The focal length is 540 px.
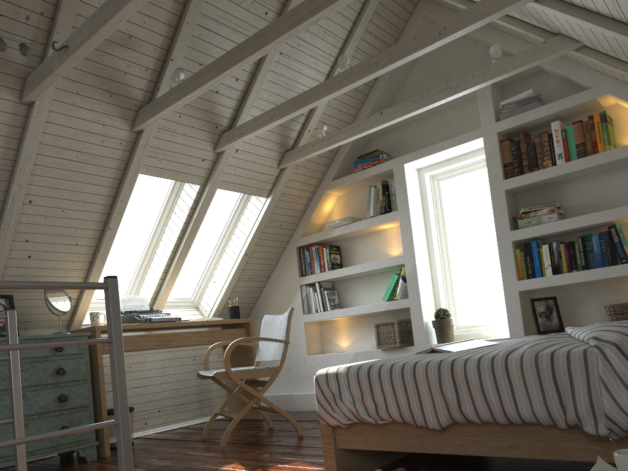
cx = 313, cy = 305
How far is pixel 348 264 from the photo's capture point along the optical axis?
14.8 feet

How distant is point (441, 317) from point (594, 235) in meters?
1.10

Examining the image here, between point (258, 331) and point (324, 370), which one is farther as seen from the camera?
point (258, 331)

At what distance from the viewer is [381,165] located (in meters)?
4.05

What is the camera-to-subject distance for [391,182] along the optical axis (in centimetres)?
402

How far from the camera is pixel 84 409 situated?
3.19m

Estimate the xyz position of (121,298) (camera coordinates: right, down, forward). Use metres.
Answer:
(-1.38, -0.05, 3.87)

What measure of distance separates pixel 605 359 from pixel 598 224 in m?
2.05

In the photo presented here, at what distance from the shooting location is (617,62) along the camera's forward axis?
102 inches

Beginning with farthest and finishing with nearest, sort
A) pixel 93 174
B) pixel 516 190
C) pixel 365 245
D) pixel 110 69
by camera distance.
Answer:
pixel 365 245
pixel 516 190
pixel 93 174
pixel 110 69

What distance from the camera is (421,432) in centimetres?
183

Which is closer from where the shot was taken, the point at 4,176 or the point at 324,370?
the point at 324,370

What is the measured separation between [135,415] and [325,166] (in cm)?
243

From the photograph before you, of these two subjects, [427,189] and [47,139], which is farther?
[427,189]

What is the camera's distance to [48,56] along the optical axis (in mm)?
2431

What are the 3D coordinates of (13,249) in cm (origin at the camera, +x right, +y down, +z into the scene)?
(-174, -32, 313)

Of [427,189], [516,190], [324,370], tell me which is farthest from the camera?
[427,189]

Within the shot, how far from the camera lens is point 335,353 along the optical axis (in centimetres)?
437

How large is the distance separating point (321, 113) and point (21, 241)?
216 centimetres

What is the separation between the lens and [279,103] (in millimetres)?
3637

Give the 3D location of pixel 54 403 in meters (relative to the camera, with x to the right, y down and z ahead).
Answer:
(-1.47, 0.56, 3.06)

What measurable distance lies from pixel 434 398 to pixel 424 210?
8.45 ft

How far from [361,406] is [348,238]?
274 centimetres
